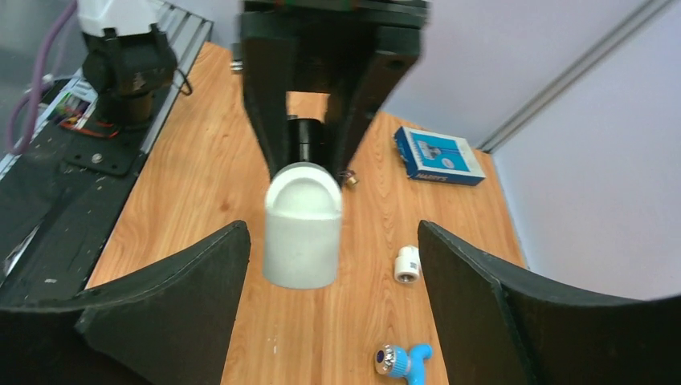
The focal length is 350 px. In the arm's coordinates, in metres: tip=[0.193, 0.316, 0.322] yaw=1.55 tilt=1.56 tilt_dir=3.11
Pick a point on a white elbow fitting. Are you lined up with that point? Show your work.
White elbow fitting: at (303, 198)
Where the gripper would land if lowered vertically: (323, 232)
Error right in the picture: about -0.013 m
Error up in the picture: about 0.010 m
Picture right, in the arm's axes = (cos(yaw), sin(yaw)) = (cos(1.55), sin(1.55)) = (0.021, 1.000)
Picture up, in the arm's axes = (-sin(yaw), cos(yaw)) = (-1.000, 0.021)
Move = error right * picture right + error up * picture up = -0.013 * (0.021, 1.000) + 0.010 * (-1.000, 0.021) = (-0.010, -0.013) m
Target = tip + move = (0.193, 0.316) + (-0.010, -0.013) = (0.183, 0.303) m
Length of the move = sqrt((-0.010)^2 + (-0.013)^2) = 0.016 m
Lined up (within 0.02 m)? 0.016 < 0.02, so yes
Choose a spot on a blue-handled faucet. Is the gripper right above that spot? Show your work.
Blue-handled faucet: at (401, 365)
Where the gripper would land if lowered vertically: (323, 232)
Error right in the picture: about 0.229 m
Error up in the picture: about 0.018 m (measured in the arm's xy plane; from this camera angle, the point appears below the landing spot)
Picture right, in the arm's axes = (cos(yaw), sin(yaw)) = (cos(1.55), sin(1.55)) = (0.021, 1.000)
Picture up, in the arm's axes = (-sin(yaw), cos(yaw)) = (-1.000, 0.021)
Move = error right * picture right + error up * picture up = 0.229 * (0.021, 1.000) + 0.018 * (-1.000, 0.021) = (-0.013, 0.229) m
Target = tip + move = (0.193, 0.316) + (-0.013, 0.229) = (0.180, 0.545) m
Length of the move = sqrt((-0.013)^2 + 0.229^2) = 0.229 m
Lined up (within 0.02 m)? 0.229 >= 0.02, so no
